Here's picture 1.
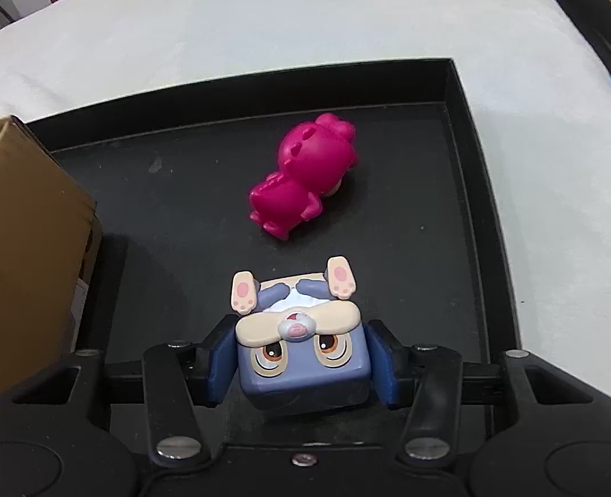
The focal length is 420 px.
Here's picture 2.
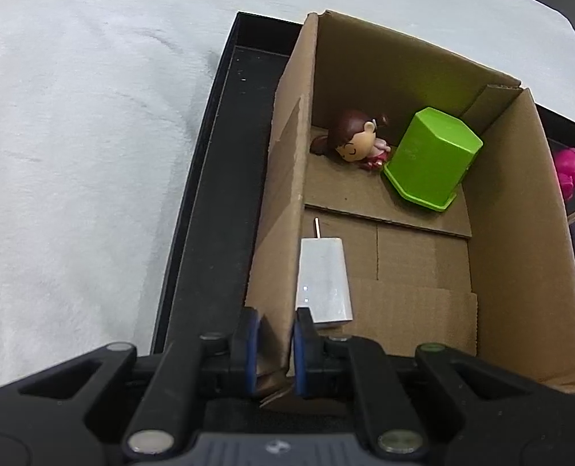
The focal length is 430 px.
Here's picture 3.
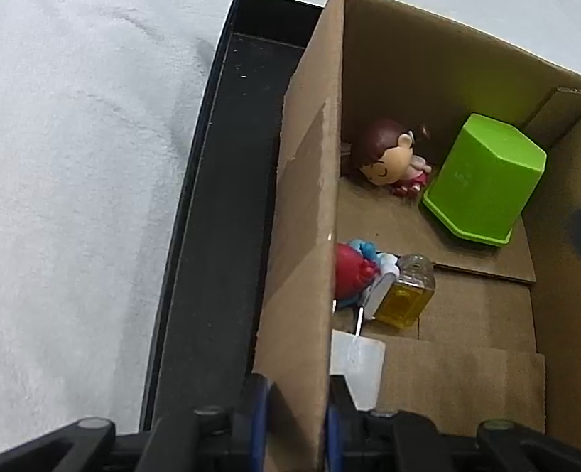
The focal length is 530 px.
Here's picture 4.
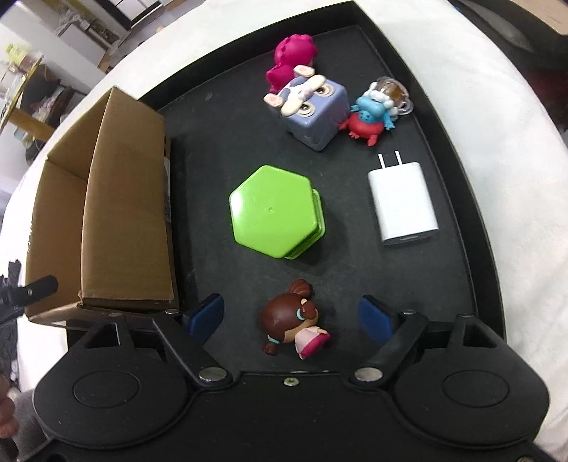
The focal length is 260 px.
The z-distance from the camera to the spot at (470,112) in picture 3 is 245 mm.
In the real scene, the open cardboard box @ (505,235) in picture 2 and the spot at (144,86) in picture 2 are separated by 258 mm, point to point.
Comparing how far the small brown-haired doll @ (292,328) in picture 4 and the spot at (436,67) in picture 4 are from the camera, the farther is the spot at (436,67) in picture 4.
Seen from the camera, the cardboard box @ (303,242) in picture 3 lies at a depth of 157 mm.
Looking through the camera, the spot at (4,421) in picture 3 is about 176 mm away.
